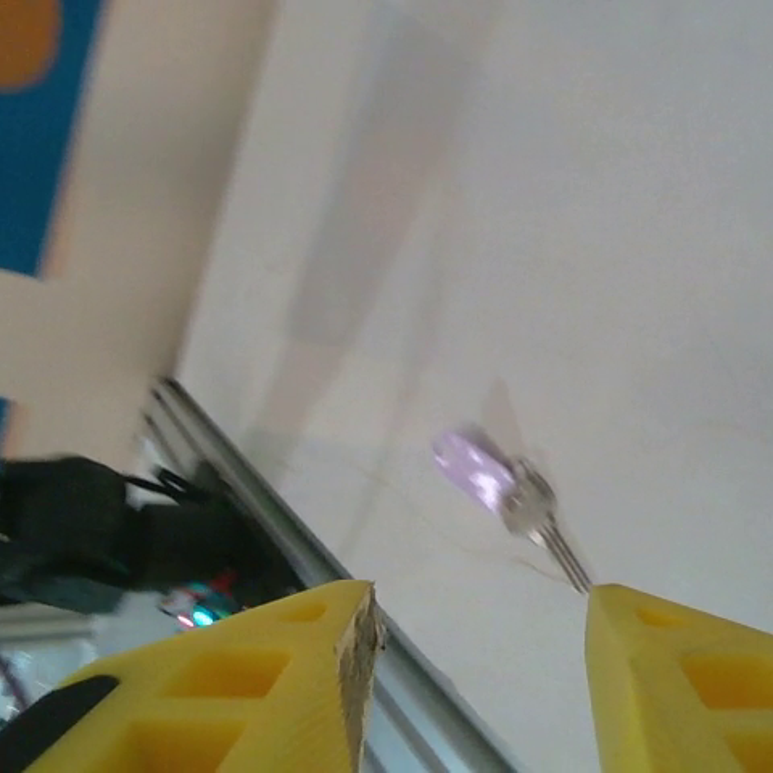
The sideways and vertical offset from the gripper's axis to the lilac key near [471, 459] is 4 mm left and 87 mm down.
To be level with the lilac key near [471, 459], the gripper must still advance 173 mm.
